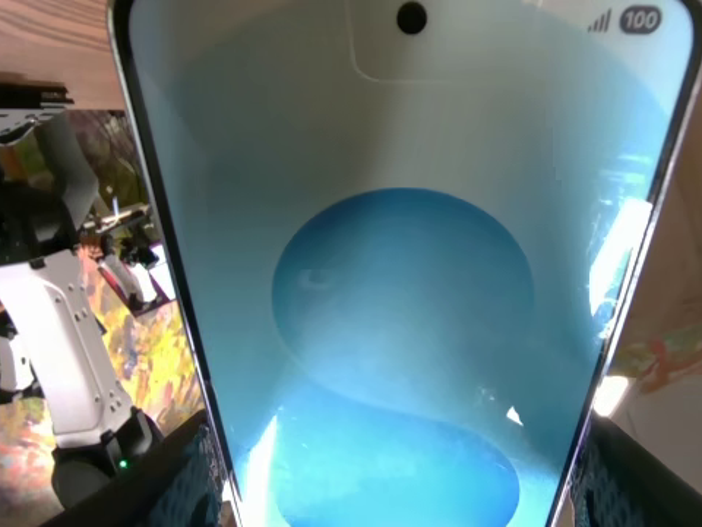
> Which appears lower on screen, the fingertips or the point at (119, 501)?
The point at (119, 501) is lower in the shot.
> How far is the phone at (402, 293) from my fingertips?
About 4 centimetres from the phone at (402, 293).
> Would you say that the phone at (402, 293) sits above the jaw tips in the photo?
Yes.
